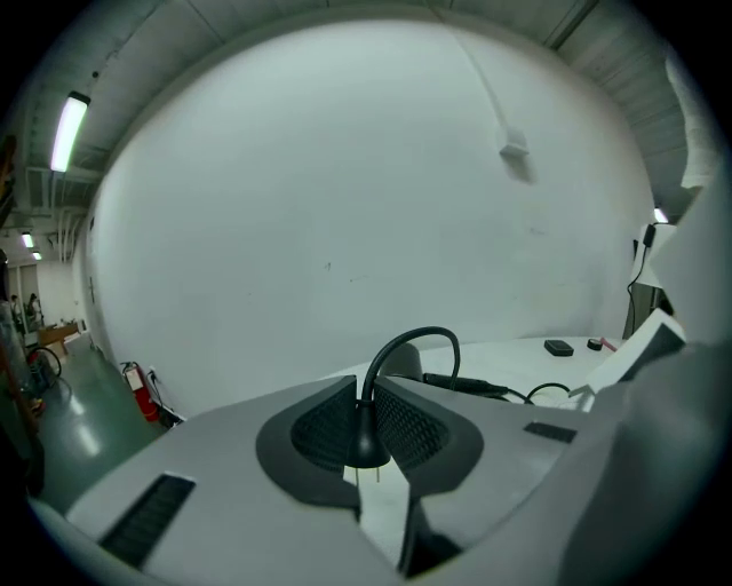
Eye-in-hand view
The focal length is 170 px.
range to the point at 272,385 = 48 cm
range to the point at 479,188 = 36 cm
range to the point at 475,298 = 40 cm
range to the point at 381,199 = 38 cm
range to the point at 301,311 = 43 cm
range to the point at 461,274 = 40 cm
